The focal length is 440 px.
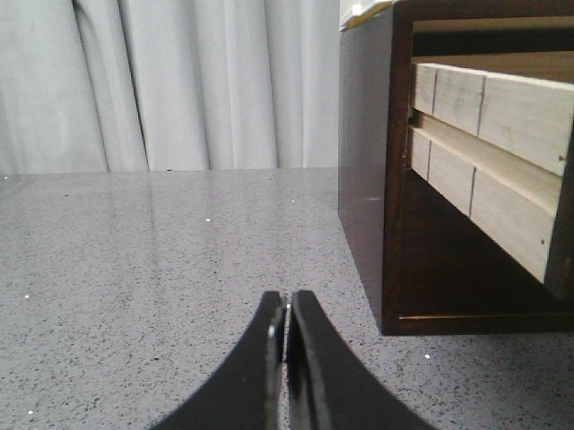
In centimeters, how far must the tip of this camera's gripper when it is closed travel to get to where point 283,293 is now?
24.9

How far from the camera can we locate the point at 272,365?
7.9cm

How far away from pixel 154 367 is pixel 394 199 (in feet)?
0.599

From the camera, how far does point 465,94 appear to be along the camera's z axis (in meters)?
0.193

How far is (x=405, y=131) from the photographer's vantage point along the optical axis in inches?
10.28

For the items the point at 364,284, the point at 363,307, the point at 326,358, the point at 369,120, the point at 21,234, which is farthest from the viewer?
the point at 21,234

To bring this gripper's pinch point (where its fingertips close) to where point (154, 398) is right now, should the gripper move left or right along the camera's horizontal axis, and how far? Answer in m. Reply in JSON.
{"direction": "left", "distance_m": 0.075}

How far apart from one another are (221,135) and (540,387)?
61.5 cm

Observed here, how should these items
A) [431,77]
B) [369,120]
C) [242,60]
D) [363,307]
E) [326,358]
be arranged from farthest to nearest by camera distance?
[242,60] > [363,307] > [369,120] > [431,77] > [326,358]

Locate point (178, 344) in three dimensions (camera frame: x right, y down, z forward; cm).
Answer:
(-7.4, 9.9, 30.0)

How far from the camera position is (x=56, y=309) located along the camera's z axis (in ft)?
1.146

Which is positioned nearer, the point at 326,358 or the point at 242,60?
the point at 326,358

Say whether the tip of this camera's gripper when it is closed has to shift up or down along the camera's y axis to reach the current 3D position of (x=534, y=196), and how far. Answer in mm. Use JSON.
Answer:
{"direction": "up", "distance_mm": 33}

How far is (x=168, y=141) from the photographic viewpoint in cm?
76.4

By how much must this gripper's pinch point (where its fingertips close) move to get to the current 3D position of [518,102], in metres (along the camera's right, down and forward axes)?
(0.079, -0.065, 0.036)

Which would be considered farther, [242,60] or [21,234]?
[242,60]

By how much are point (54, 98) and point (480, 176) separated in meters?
0.740

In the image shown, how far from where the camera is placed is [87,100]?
2.435 feet

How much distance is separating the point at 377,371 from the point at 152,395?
13.3 centimetres

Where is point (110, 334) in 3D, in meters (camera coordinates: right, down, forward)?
(-0.124, 0.097, 0.314)

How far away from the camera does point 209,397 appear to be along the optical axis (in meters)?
0.068

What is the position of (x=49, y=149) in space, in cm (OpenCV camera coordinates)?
(-41.0, -8.3, 76.9)

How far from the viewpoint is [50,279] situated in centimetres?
39.8

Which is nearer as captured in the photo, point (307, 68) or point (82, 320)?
point (82, 320)

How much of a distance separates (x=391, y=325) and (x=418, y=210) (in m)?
0.083

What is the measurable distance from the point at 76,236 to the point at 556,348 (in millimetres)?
461

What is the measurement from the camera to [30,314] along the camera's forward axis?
13.52 inches
